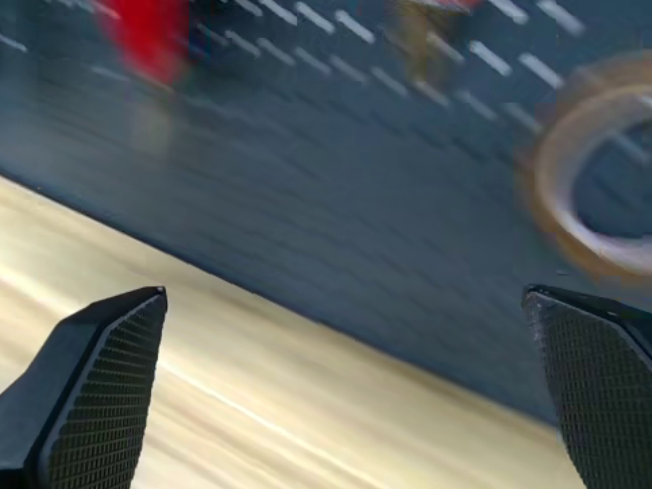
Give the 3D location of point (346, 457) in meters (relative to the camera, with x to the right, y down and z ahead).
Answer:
(0.012, 0.130, 0.324)

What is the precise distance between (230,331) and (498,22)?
0.267m

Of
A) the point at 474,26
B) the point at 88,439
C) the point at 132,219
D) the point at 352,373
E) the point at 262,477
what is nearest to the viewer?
the point at 88,439

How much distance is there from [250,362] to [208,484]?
90 mm

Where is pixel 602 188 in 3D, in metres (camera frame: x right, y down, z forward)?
(0.125, -0.025, 0.248)

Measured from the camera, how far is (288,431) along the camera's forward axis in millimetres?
333

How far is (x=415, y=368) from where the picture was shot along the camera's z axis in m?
0.377

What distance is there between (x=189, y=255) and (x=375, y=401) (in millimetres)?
192

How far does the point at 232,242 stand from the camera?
39.8 centimetres

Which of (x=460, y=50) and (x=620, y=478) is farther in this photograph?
(x=460, y=50)

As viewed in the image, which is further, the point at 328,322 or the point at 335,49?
the point at 328,322

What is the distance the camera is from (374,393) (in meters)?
0.359

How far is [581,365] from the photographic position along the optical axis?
88 millimetres

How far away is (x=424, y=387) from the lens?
0.366m

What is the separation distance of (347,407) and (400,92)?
7.95 inches

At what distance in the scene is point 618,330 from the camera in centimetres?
7.9

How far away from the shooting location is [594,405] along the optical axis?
0.084 m

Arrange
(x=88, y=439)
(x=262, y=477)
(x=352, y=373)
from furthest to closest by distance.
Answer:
(x=352, y=373) > (x=262, y=477) > (x=88, y=439)

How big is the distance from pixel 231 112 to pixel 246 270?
135mm

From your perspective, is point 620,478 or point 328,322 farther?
point 328,322

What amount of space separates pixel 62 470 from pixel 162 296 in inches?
1.74

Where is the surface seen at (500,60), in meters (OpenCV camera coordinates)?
(0.075, -0.079, 0.234)

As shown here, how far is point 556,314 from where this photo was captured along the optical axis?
0.317 ft
